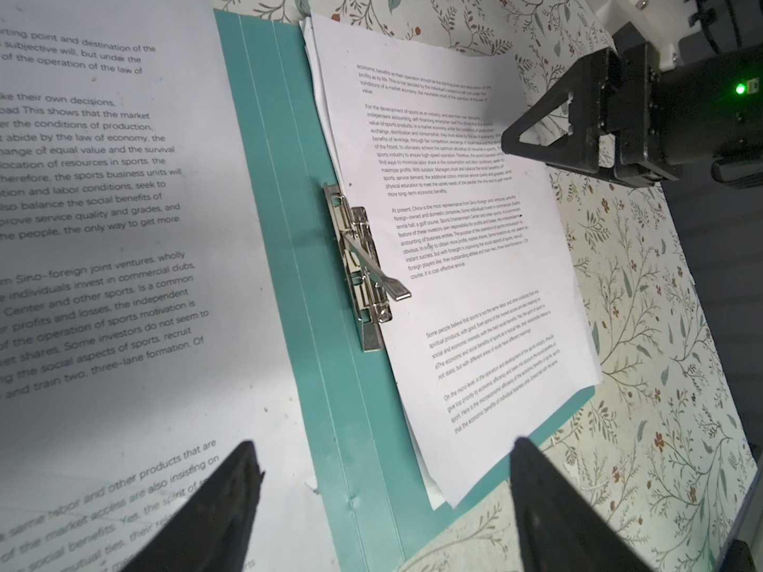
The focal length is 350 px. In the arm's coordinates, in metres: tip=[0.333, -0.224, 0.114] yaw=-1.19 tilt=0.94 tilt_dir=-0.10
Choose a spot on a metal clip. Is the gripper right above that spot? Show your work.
Metal clip: pixel (367, 284)
Where the gripper would land: (275, 430)
Offset right in the picture: about 0.046 m
Offset up in the picture: about 0.073 m
Picture right, in the arm's axes = (cos(yaw), sin(yaw)) = (cos(-1.19), sin(-1.19)) = (0.372, -0.928)
Picture up, in the arm's axes = (-sin(yaw), cos(yaw)) = (0.928, 0.372)
Move = offset right * picture right + offset up * picture up = 0.046 * (0.372, -0.928) + 0.073 * (0.928, 0.372) = (0.085, -0.016) m
Goal = tip + move = (0.333, -0.224) + (0.085, -0.016) = (0.418, -0.240) m
Length of the move = sqrt(0.085^2 + (-0.016)^2) = 0.086 m
Lined up (within 0.02 m)? 0.086 >= 0.02, so no
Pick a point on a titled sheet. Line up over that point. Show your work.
Titled sheet: pixel (84, 358)
Where the gripper would land: (275, 430)
Offset right in the picture: about -0.079 m
Offset up in the picture: about 0.029 m
Picture right, in the arm's axes = (cos(yaw), sin(yaw)) = (cos(-1.19), sin(-1.19)) = (0.372, -0.928)
Picture up, in the arm's axes = (-sin(yaw), cos(yaw)) = (0.928, 0.372)
Move = offset right * picture right + offset up * picture up = -0.079 * (0.372, -0.928) + 0.029 * (0.928, 0.372) = (-0.002, 0.084) m
Goal = tip + move = (0.333, -0.224) + (-0.002, 0.084) = (0.331, -0.140) m
Length of the move = sqrt((-0.002)^2 + 0.084^2) = 0.084 m
Already lined up (within 0.02 m)? 0.084 >= 0.02, so no
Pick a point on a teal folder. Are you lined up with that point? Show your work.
Teal folder: pixel (384, 520)
Where the gripper would land: (275, 430)
Offset right in the picture: about 0.064 m
Offset up in the picture: about -0.045 m
Picture right, in the arm's axes = (cos(yaw), sin(yaw)) = (cos(-1.19), sin(-1.19)) = (0.372, -0.928)
Picture up, in the arm's axes = (-sin(yaw), cos(yaw)) = (0.928, 0.372)
Move = offset right * picture right + offset up * picture up = 0.064 * (0.372, -0.928) + (-0.045) * (0.928, 0.372) = (-0.018, -0.076) m
Goal = tip + move = (0.333, -0.224) + (-0.018, -0.076) = (0.315, -0.300) m
Length of the move = sqrt((-0.018)^2 + (-0.076)^2) = 0.078 m
Lined up (within 0.02 m)? 0.078 >= 0.02, so no
